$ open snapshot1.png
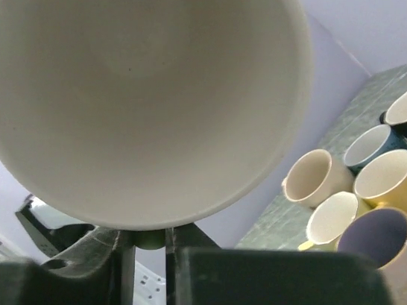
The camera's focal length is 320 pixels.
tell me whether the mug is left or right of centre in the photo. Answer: Right
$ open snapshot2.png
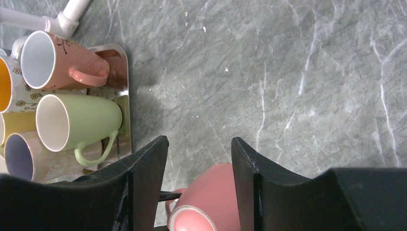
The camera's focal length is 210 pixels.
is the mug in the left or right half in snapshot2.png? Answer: Left
